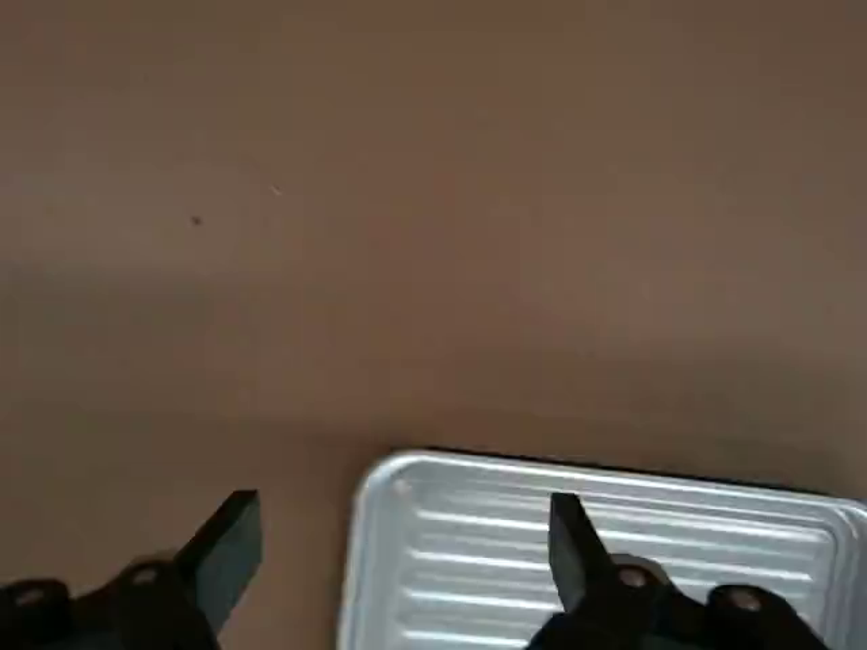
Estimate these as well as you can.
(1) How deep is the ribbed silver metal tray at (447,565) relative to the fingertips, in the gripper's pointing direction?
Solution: 0.087m ahead.
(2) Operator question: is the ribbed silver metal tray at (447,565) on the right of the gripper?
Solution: yes
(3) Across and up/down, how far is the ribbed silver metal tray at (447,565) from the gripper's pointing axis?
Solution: It's 0.012m right and 0.073m down.
